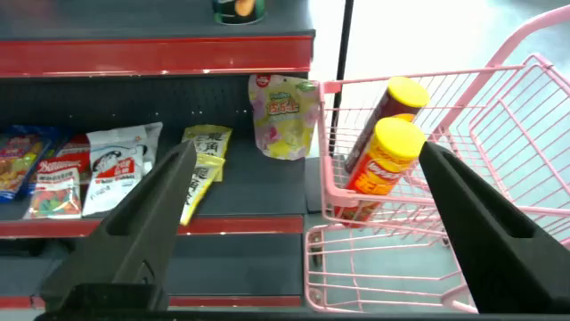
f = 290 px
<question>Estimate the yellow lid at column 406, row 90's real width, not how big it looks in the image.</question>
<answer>I'd estimate 2.7 inches.</answer>
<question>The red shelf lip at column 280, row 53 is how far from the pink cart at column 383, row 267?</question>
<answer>Just about 37.5 inches.</answer>
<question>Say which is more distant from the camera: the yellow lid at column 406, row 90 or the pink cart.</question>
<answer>The pink cart is more distant.</answer>
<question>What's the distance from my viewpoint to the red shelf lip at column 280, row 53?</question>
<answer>Somewhere near 13.6 inches.</answer>
